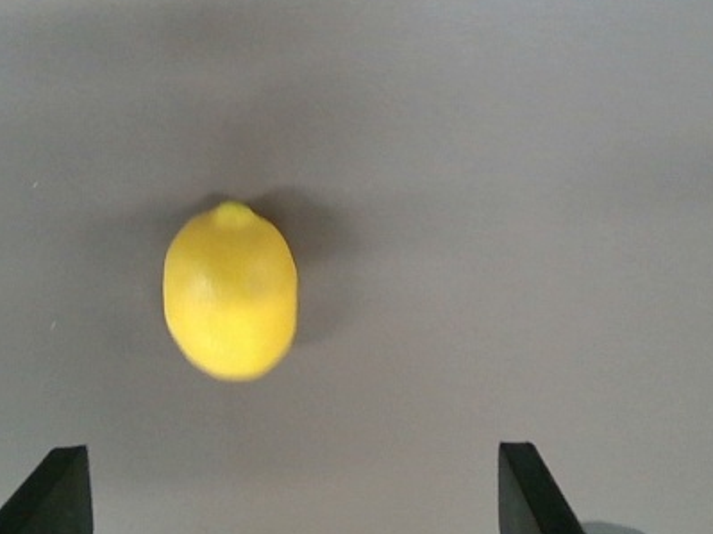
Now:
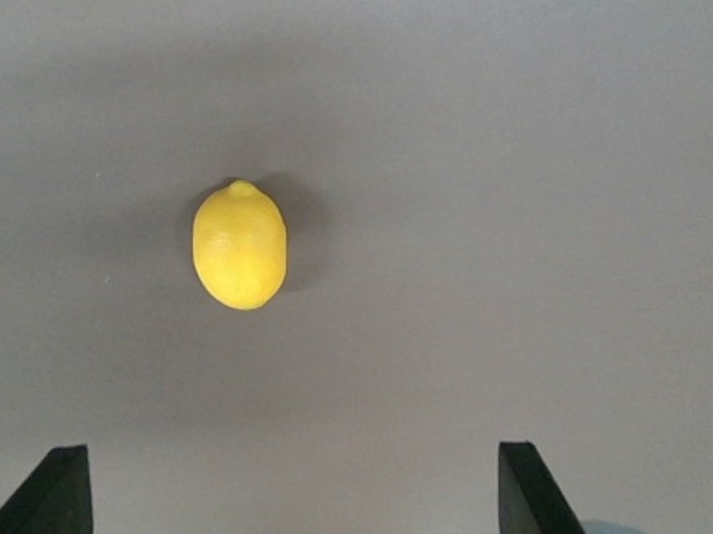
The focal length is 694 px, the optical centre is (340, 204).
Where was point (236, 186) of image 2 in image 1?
[225, 212]
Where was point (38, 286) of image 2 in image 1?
out of view
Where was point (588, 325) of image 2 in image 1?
[701, 396]
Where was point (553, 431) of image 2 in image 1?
[641, 525]
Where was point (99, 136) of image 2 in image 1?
[34, 132]
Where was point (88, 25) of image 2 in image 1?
out of view
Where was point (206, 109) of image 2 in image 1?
[184, 97]
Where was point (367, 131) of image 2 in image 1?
[412, 131]
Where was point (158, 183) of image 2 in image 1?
[118, 198]
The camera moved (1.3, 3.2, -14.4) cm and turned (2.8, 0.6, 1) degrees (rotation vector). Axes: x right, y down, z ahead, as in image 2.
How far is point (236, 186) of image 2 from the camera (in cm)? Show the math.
Same point in image 1: (225, 212)
Lens distortion: small
Without the rotation = (225, 212) rotated by (-2.8, -0.6, -1) degrees = (218, 248)
Parallax in y = 248 - 186 = 62 px
Pixels from centre = 248 - 204 = 44 px
Depth = (focal length * move down - pixels from centre * move ahead) / parallax = (694 * 3.2 - 44 * (-14.4)) / 62 = (2220.8 - (-633.6)) / 62 = 2854.4 / 62 = 46.0 cm
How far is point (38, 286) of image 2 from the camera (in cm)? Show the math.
Same point in image 1: out of view, so can't triangulate
Depth: about 52.9 cm
